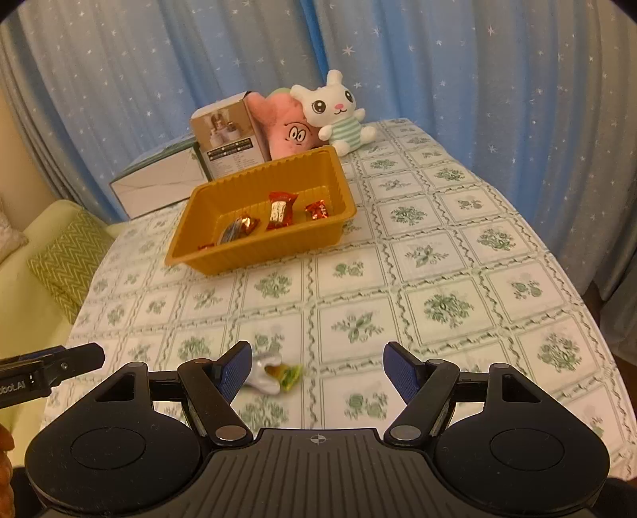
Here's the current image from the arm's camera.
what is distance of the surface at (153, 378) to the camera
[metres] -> 0.080
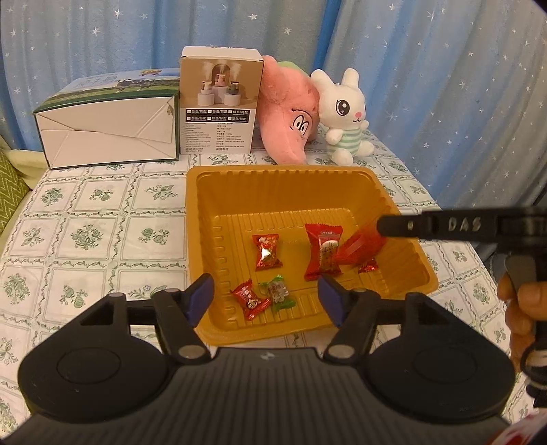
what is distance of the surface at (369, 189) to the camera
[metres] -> 0.361
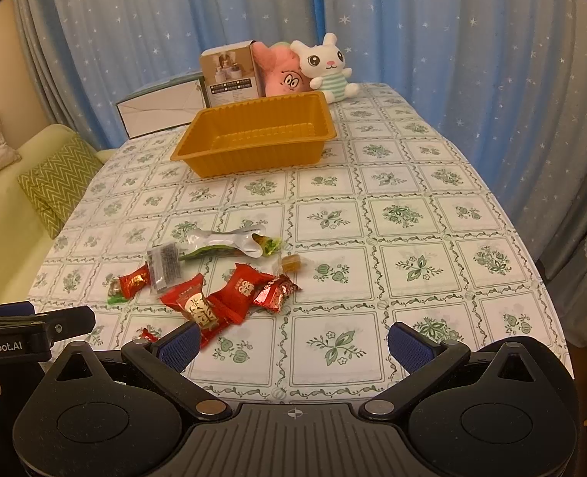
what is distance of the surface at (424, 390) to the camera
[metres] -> 0.058
